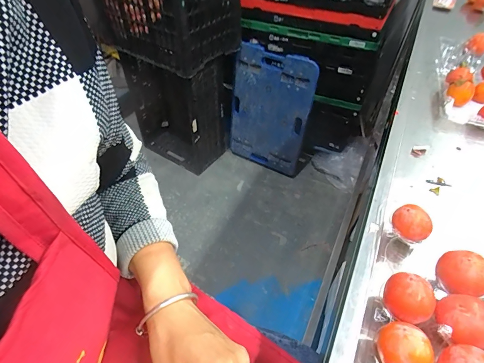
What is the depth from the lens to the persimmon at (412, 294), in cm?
26.9
